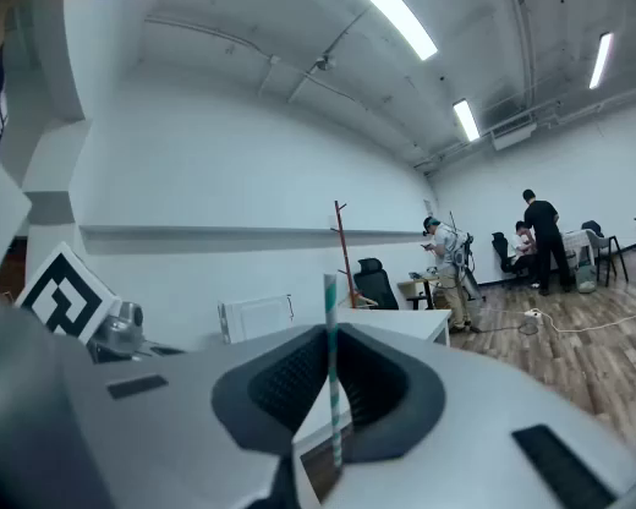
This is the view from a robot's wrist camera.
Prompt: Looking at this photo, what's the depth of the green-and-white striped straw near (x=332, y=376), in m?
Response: approx. 0.109 m

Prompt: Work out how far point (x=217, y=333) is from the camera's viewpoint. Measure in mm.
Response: approx. 1184 mm

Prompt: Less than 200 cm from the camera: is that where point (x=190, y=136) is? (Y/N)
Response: Y

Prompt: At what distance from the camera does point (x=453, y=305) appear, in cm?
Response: approx. 198.6 cm

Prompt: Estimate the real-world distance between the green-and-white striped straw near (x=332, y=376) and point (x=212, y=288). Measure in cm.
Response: approx. 135.3 cm

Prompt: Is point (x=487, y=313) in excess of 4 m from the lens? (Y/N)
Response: N

